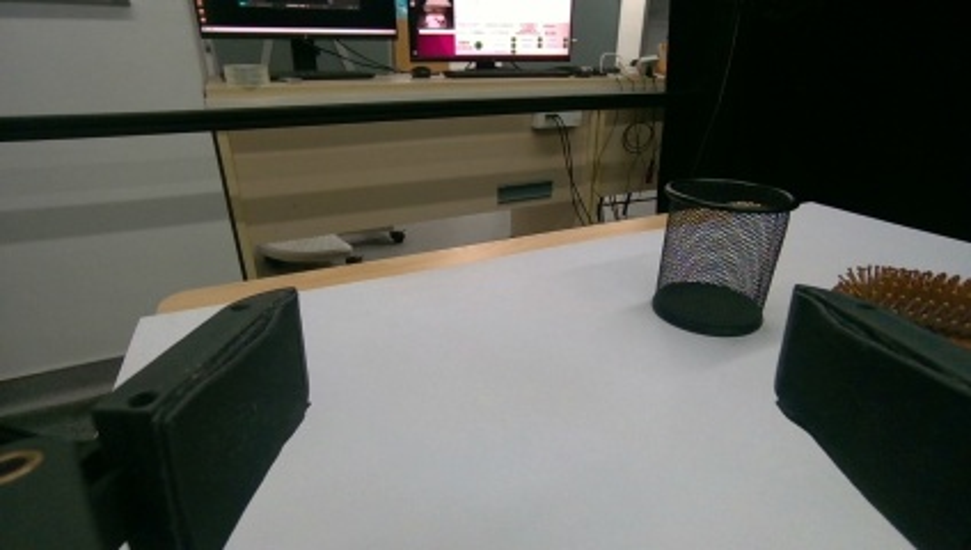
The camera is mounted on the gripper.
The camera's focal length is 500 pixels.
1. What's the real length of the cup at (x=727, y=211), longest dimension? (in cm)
roughly 12.5 cm
